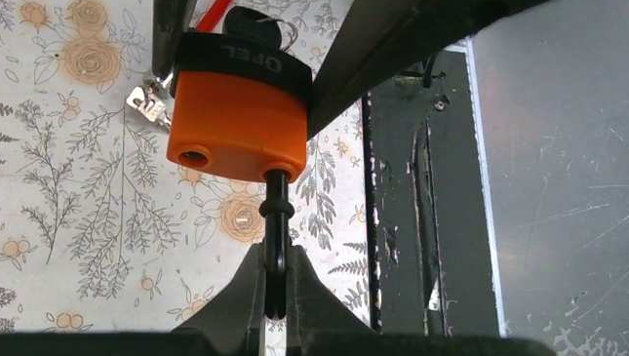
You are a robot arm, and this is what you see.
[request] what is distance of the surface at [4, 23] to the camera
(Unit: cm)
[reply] 30.5 centimeters
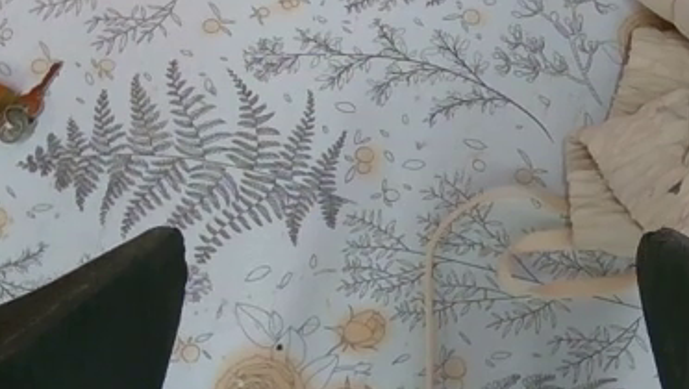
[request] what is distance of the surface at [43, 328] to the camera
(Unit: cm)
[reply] 10.0 centimeters
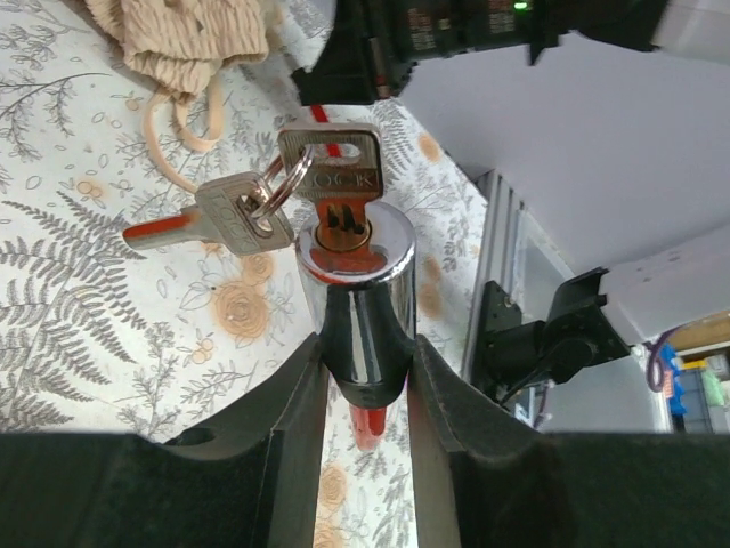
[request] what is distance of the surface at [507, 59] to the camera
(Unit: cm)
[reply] 60.9 centimeters
